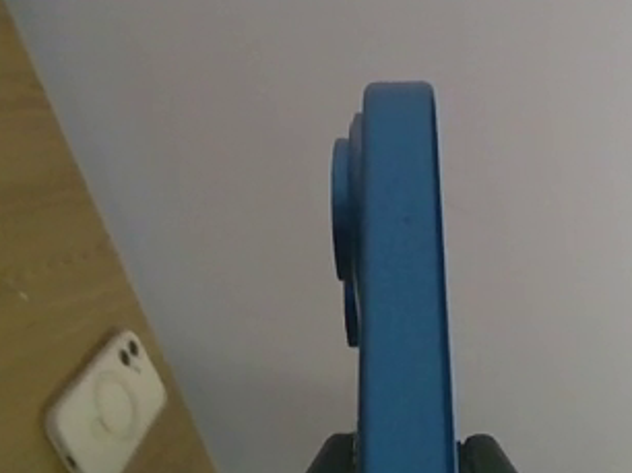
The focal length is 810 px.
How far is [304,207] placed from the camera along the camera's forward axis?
0.81 metres

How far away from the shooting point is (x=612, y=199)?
747 mm

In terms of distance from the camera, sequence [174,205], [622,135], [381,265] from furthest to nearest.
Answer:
[174,205] → [622,135] → [381,265]

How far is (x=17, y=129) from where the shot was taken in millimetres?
724

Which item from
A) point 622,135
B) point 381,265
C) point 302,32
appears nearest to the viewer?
point 381,265

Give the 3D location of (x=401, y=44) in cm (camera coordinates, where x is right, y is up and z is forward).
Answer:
(8.3, 18.5, 76.8)

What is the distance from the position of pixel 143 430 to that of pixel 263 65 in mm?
356

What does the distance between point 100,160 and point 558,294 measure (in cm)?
47.9

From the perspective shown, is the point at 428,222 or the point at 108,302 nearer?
the point at 428,222

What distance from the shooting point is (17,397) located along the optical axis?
0.60 metres

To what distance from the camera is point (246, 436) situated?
86.4 centimetres

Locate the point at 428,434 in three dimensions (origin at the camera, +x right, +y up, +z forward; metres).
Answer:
(0.011, -0.018, 0.075)

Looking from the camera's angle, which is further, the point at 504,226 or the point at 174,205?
the point at 174,205

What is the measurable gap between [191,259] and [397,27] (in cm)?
31.2

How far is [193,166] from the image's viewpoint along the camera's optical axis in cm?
83.1

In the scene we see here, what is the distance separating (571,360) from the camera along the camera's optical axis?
0.78 metres

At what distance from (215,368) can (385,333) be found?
2.611 ft

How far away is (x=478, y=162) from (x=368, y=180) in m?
0.70

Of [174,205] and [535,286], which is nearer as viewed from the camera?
[535,286]

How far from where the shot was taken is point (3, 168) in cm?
68.5

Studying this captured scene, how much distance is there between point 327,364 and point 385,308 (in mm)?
763

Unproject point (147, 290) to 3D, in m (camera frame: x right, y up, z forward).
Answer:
(-0.170, -0.054, 0.859)

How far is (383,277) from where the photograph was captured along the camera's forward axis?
0.08 m
